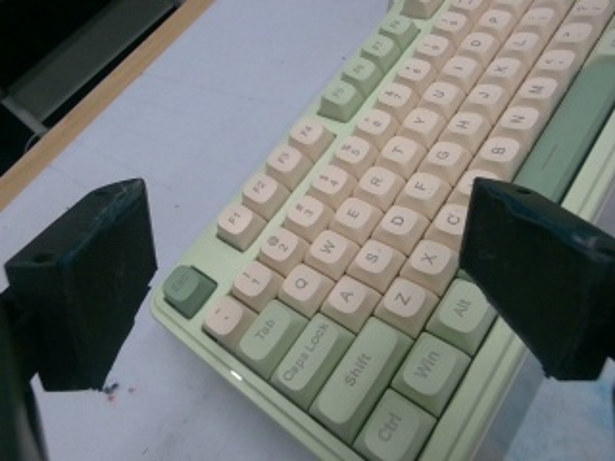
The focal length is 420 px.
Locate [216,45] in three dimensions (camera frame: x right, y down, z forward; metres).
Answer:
(-0.082, -0.167, 0.370)

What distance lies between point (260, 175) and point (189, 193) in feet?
0.298

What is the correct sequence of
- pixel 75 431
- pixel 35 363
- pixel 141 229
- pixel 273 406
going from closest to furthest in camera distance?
pixel 35 363, pixel 141 229, pixel 273 406, pixel 75 431

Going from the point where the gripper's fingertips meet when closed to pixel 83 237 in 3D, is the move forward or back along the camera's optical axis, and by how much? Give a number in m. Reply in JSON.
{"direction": "back", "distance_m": 0.035}

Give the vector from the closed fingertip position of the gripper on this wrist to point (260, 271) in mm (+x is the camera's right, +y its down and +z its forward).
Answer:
(-19, 22, 66)

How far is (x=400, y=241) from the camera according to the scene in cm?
16.7

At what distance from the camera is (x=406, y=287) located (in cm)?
15.4

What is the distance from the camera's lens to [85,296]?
71mm

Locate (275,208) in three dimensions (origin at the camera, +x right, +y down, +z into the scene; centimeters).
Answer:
(-1.5, -1.0, 19.5)

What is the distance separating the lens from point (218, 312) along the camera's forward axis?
16.8cm

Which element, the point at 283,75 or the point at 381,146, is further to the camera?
the point at 283,75

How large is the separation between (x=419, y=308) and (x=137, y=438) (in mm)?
141

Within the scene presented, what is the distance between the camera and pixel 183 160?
0.959ft

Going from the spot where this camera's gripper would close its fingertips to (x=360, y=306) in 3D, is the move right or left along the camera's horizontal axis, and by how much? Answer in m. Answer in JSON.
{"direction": "right", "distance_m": 0.020}

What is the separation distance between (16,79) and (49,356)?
5.414 feet

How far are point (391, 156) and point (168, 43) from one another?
0.350m

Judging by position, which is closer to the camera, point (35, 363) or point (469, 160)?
point (35, 363)

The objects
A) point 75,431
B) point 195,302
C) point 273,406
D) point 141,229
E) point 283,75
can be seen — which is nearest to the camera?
point 141,229

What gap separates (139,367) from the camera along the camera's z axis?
20.8 centimetres

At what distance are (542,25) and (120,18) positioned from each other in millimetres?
1703

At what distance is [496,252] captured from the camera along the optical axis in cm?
9.2

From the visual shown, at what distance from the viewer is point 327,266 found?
17.0 centimetres

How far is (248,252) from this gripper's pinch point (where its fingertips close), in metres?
0.087

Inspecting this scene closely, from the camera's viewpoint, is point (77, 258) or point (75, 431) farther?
point (75, 431)

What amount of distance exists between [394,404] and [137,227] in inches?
3.82

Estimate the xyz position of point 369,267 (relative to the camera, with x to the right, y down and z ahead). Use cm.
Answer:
(2.4, 1.4, 16.3)

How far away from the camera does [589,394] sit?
145 mm
